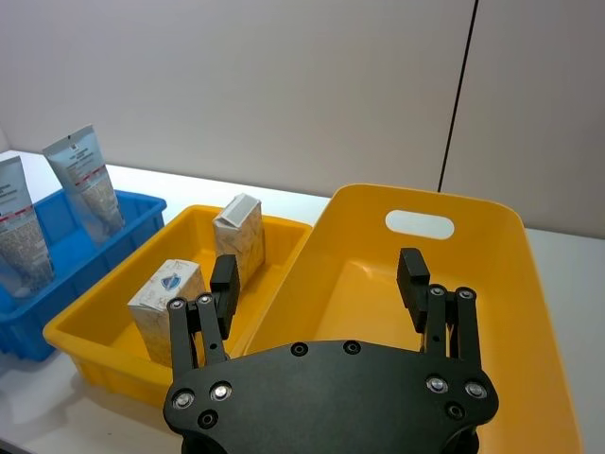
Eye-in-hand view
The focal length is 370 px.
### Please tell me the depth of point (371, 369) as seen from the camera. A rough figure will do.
114mm

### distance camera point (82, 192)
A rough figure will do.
426mm

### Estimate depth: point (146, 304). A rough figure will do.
297mm

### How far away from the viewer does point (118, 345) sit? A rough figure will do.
389mm

